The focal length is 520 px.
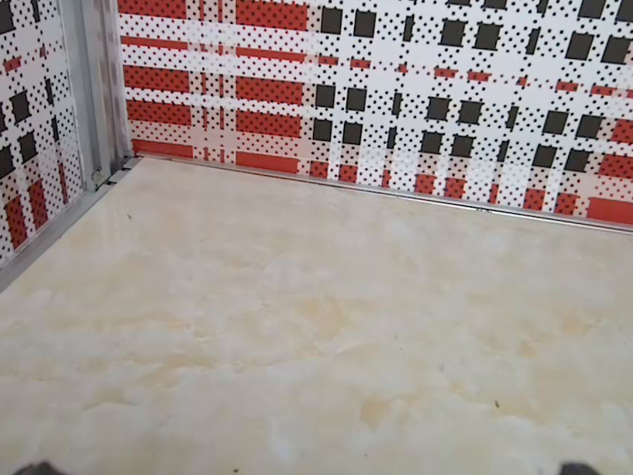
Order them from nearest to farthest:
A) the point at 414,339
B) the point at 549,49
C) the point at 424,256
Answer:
the point at 414,339 → the point at 424,256 → the point at 549,49

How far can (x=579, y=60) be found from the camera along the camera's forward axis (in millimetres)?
455

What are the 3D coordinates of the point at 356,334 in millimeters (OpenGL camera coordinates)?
(25, -55, -332)

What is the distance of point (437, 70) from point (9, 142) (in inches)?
14.59

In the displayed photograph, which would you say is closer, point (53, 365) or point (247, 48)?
point (53, 365)

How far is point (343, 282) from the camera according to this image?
374 millimetres

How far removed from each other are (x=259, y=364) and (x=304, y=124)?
0.890ft

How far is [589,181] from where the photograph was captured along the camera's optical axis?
0.51 meters

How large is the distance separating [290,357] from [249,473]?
7.3 cm

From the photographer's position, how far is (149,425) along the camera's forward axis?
0.871 ft

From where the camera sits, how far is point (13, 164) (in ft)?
1.35

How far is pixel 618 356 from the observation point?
0.34 metres

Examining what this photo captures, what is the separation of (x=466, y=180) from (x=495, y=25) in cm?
14.2

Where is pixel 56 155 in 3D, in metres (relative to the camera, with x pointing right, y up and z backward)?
(-0.238, 0.071, -0.463)

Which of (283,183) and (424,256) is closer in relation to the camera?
(424,256)

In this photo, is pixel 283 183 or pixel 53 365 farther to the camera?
pixel 283 183

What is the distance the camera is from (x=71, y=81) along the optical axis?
462 mm

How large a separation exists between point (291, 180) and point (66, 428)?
285mm

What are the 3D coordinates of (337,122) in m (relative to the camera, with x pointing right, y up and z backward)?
(0.020, 0.107, -0.507)

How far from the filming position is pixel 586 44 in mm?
447

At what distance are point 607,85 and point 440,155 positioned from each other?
15.4 cm

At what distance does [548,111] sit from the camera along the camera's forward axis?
482mm

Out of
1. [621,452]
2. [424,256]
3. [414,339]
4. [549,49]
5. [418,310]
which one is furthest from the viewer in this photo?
[549,49]
